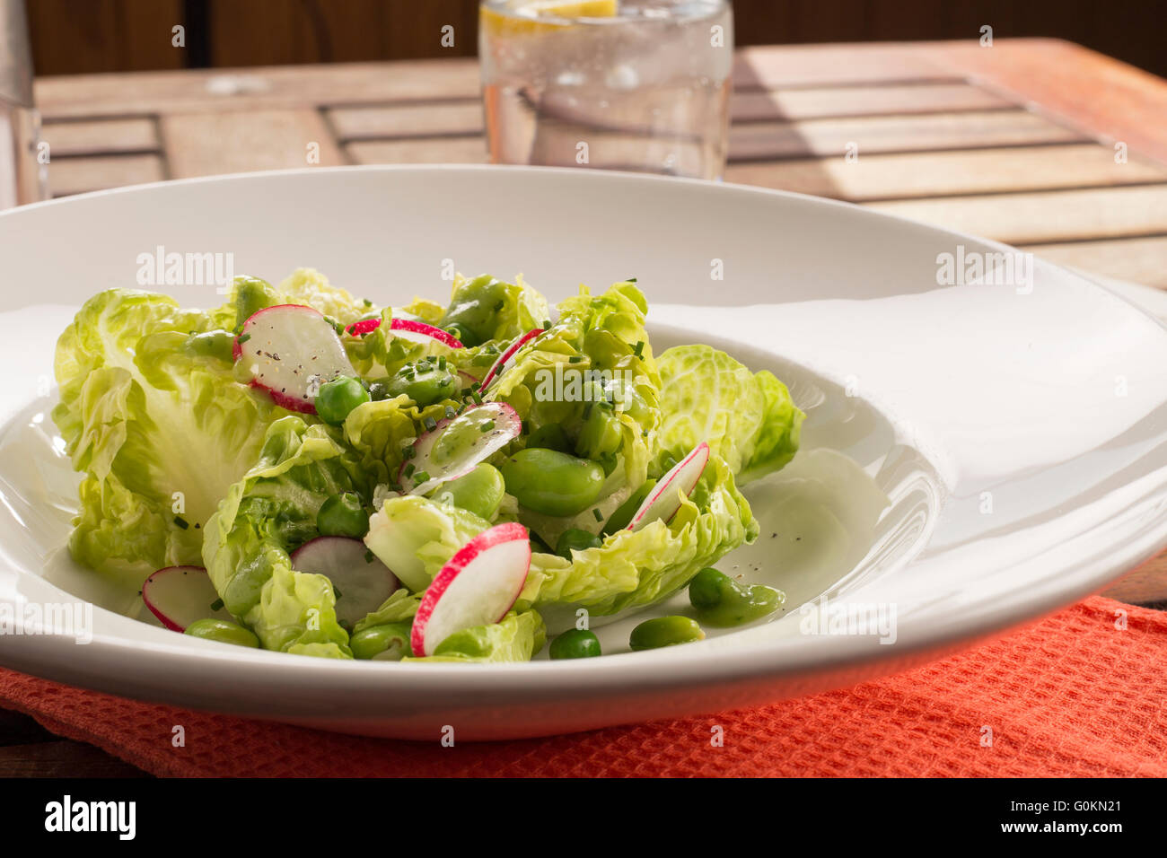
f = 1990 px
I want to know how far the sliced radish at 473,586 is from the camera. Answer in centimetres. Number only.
42.5
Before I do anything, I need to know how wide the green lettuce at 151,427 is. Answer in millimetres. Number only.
56
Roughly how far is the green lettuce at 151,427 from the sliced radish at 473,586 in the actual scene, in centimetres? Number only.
10.7
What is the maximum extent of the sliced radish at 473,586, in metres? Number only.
0.036
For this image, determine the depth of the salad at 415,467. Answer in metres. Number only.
0.467
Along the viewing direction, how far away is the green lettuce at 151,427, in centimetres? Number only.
48.5
